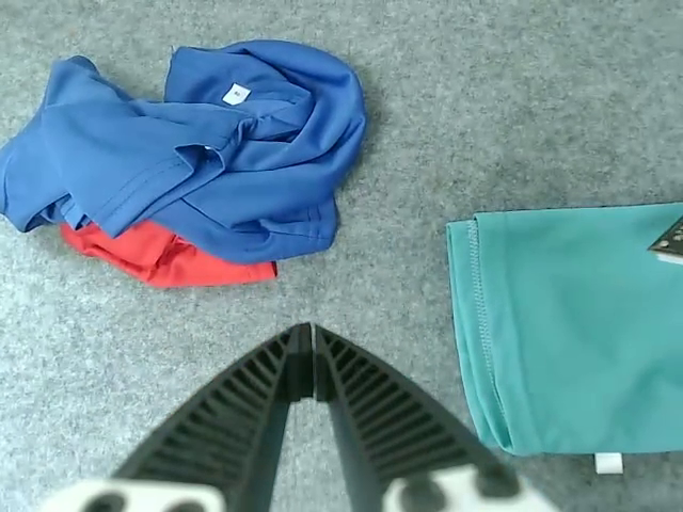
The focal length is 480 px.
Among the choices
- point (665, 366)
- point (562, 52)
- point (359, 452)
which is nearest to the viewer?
point (359, 452)

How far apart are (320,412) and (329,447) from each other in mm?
21

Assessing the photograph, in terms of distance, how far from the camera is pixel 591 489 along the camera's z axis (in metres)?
0.273

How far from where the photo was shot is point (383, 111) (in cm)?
33.7

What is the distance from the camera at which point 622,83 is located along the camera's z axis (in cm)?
31.9

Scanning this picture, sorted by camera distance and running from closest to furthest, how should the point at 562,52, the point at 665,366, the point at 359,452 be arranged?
the point at 359,452
the point at 665,366
the point at 562,52

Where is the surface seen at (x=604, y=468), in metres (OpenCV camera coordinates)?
(0.150, 0.119, 0.272)

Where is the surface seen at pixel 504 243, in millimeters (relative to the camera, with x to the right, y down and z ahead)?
(102, -8, 299)

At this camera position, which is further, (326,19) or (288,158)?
(326,19)

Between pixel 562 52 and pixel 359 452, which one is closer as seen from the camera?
pixel 359 452

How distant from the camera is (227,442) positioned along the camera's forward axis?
0.088 meters

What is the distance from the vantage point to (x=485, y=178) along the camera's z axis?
0.318 metres

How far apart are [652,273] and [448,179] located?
0.134 metres

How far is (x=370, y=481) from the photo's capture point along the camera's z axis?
80 millimetres

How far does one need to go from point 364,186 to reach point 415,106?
6.7cm

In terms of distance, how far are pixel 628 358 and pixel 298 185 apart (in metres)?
0.217

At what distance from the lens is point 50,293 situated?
0.341 meters

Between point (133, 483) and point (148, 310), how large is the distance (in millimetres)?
269

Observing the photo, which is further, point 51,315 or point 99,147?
point 51,315

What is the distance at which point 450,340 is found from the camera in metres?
0.300

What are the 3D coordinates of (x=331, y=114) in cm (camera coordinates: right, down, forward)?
(-0.5, -9.0, 30.4)

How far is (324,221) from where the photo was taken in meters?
0.313

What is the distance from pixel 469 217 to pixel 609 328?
0.346 feet
